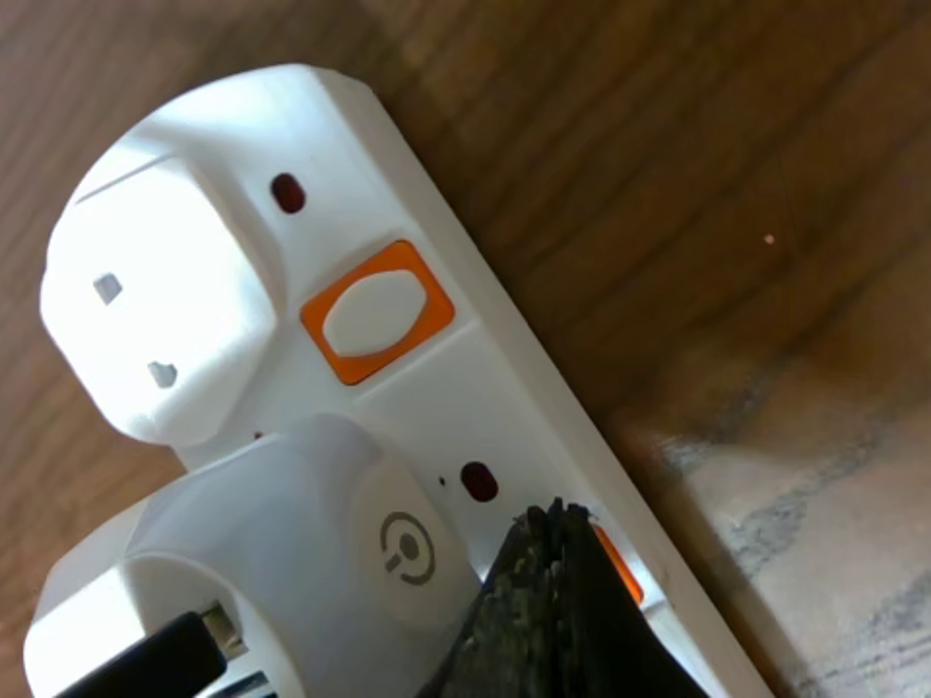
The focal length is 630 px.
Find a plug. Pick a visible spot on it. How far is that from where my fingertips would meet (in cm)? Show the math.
Where the fingertips would meet: at (520, 577), depth ~ 9.5 cm
Plug: at (160, 313), depth ~ 10.7 cm
Ahead = object depth - fingertip depth = 10.7 - 9.5 = 1.2 cm
Right of the fingertips ~ -6.1 cm
Down from the fingertips ~ -4.0 cm
Straight-line distance = sqrt(ahead**2 + right**2 + down**2) = sqrt(1.2**2 + (-6.1)**2 + (-4.0)**2) = 7.4 cm
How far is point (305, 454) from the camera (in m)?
0.080
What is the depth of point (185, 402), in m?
0.110
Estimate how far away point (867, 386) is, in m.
0.102
